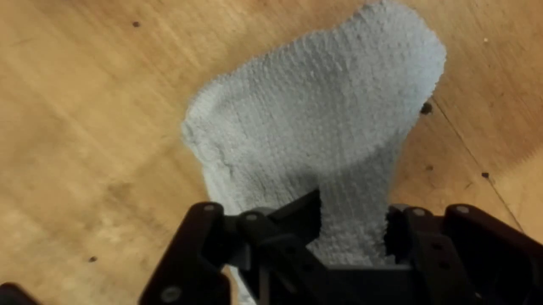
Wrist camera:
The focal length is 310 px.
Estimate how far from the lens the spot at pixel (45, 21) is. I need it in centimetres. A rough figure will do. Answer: About 22 centimetres.
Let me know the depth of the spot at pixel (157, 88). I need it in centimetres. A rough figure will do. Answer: About 24 centimetres.
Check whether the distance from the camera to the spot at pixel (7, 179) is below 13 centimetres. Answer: No.
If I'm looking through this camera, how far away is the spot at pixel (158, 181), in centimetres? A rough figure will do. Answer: About 26 centimetres.
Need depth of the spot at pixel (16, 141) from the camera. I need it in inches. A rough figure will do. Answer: About 10 inches.
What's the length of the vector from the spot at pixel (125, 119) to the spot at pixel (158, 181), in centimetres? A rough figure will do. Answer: About 6 centimetres.
